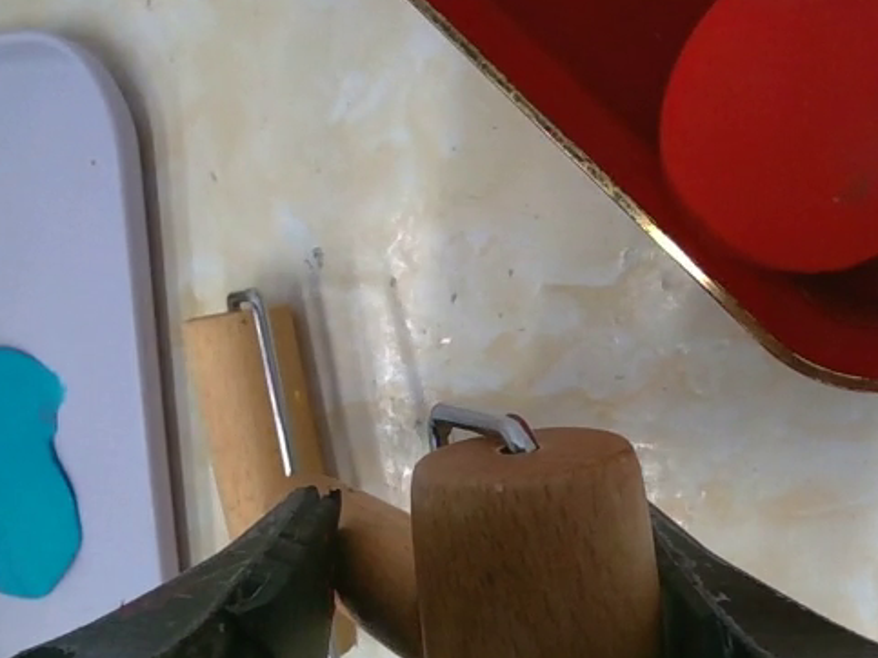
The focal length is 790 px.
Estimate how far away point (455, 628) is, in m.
0.10
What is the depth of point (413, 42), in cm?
19.9
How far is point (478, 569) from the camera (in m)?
0.10
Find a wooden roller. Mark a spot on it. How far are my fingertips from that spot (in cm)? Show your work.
Where the fingertips would meet: pixel (475, 505), depth ≈ 14.9 cm
Wooden roller: pixel (531, 522), depth ≈ 9.7 cm
Ahead = object depth - fingertip depth = 9.7 - 14.9 = -5.2 cm
Right of the fingertips ≈ 0.8 cm
Down from the fingertips ≈ -0.5 cm
Straight-line distance = √(ahead² + right² + down²) = √((-5.2)² + 0.8² + (-0.5)²) = 5.3 cm
